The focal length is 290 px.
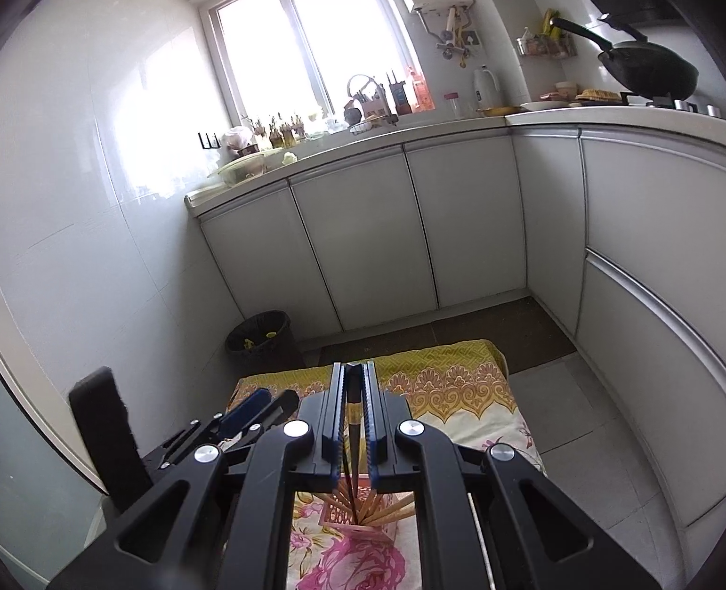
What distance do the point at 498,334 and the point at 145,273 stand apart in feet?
4.056

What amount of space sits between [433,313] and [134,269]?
43.06 inches

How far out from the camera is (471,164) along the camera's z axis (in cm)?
88.2

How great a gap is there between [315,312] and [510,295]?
82.6 cm

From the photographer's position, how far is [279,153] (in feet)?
3.860

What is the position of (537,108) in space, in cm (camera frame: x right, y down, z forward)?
(67.5, -71.9, 79.0)

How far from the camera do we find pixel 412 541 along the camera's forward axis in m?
0.286

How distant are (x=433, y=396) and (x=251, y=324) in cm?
81.3

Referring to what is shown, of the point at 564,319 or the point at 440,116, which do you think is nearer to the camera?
the point at 564,319

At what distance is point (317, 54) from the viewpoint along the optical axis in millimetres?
1200

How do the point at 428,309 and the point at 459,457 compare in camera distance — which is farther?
the point at 428,309

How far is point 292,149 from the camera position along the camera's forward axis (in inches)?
52.62

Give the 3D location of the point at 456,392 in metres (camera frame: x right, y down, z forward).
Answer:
(0.175, 0.180, 0.501)

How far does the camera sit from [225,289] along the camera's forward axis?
1092 millimetres

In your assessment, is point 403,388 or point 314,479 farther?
point 403,388

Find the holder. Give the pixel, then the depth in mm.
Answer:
[359,518], 278 mm

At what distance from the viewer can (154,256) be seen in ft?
2.357

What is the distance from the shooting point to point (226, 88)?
125.3 centimetres
